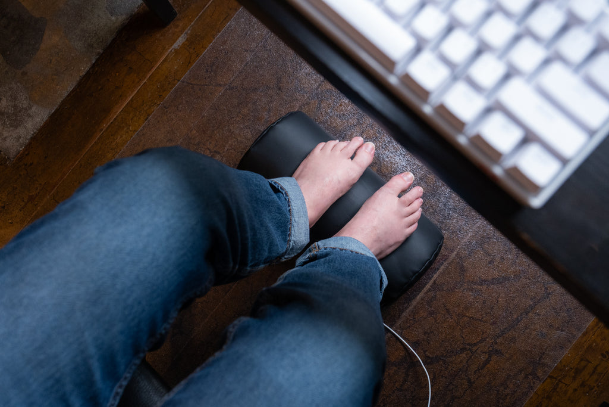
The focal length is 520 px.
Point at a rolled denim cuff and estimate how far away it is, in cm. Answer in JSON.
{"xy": [344, 246], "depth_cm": 94.5}
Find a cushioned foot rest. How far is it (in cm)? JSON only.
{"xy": [290, 155], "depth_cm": 100.9}
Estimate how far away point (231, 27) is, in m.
1.198
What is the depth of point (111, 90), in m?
1.235
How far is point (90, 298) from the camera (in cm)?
69.8
